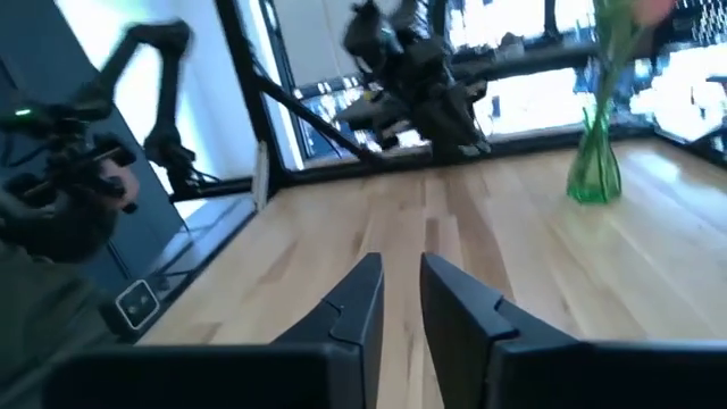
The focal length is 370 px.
Pick the farther one: the spot at column 281, row 140 or the spot at column 205, row 24. spot at column 205, row 24
How far away from the viewer does the spot at column 194, row 142 sit in cm? Round it. Leave out the unit. 340
I want the one farther from the camera, the spot at column 368, row 205 or the spot at column 599, row 264. spot at column 368, row 205
What depth would a depth sensor at the camera report for the spot at column 648, row 50 in cm? Round it. Leave out the unit. 195
What's the 3D distance the spot at column 599, row 264 to the spot at column 368, row 205 in cm? Round it. Leave out the unit. 35
Camera distance of the spot at column 516, row 132 in cm? Round it. Leave out the unit. 78
